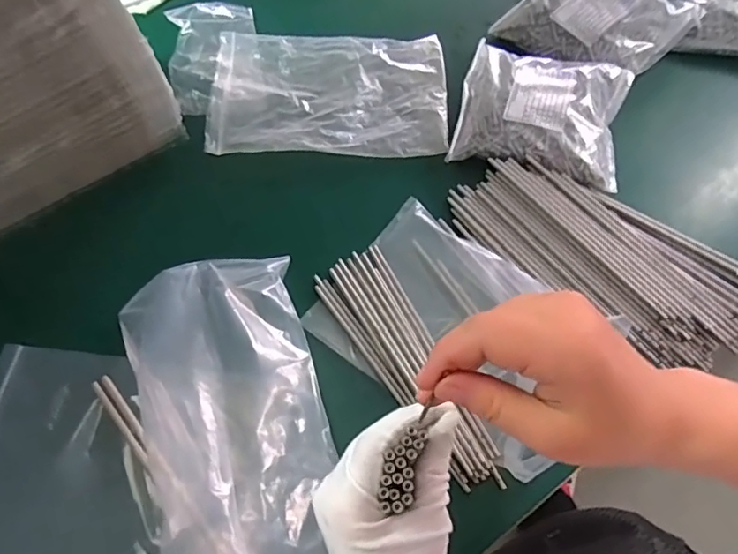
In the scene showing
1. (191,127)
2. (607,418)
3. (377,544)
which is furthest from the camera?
(191,127)

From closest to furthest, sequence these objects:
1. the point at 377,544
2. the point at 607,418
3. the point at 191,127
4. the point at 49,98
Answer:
the point at 607,418, the point at 377,544, the point at 49,98, the point at 191,127

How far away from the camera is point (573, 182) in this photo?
0.612 m

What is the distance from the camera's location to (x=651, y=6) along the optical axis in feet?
2.265

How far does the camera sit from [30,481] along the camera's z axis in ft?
1.623

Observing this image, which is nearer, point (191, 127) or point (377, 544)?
point (377, 544)

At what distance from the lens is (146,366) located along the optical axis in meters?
0.519

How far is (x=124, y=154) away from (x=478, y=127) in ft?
1.345

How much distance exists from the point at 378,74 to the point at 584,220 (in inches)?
12.48

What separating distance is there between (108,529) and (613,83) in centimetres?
72.6

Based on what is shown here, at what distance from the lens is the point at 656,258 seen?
0.581m

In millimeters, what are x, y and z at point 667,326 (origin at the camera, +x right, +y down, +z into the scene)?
(298, 50, 546)

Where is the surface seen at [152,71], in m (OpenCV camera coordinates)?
(-0.223, -0.211, 0.564)

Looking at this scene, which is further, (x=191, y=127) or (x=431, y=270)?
(x=191, y=127)

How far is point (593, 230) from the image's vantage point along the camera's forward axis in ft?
1.927

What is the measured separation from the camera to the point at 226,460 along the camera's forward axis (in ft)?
1.451

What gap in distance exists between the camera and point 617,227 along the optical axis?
1.940 ft

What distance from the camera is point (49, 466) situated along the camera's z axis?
0.503 meters

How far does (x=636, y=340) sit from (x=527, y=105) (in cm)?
28.7

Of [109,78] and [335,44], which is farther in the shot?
[335,44]

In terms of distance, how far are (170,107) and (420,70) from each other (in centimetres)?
30.9

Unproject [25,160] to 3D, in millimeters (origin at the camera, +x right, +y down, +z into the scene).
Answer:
(-346, -118, 552)

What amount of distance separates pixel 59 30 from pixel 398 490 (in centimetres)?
47.0
